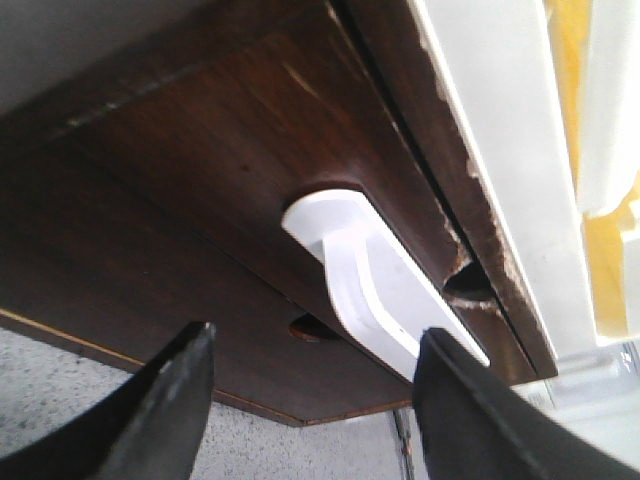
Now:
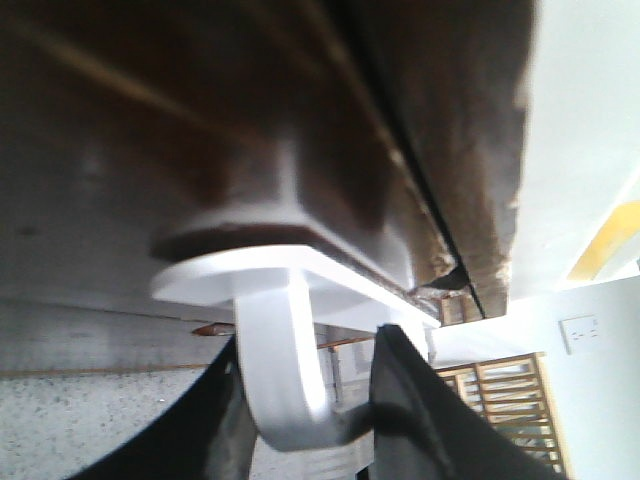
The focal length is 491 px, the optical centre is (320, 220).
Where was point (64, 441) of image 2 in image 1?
hidden
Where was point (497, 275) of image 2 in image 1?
[507, 272]
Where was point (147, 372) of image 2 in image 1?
[241, 411]
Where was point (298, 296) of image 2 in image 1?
[363, 226]
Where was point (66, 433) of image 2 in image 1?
hidden
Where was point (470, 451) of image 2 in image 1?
on the gripper
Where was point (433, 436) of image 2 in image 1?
on the gripper
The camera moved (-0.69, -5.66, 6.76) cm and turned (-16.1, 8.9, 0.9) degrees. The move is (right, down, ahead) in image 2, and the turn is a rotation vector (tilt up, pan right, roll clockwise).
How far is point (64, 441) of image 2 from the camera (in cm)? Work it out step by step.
In image 1: hidden, so can't triangulate
Depth by eye: about 23.7 cm
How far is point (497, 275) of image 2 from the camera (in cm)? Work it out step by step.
In image 1: (507, 272)
Lens distortion: small
With the camera's turn undone = (507, 272) rotated by (16.1, -8.9, -0.9) degrees = (425, 131)
Shift in y = 131 - 275 = -144 px
Pixels from centre = 131 - 220 = -89 px
Depth = (focal length * move down - pixels from centre * move ahead) / shift = (491 * (-5.66) - (-89) * 6.76) / (-144) = (-2779.06 - (-601.64)) / (-144) = -2177.42 / (-144) = 15.1 cm
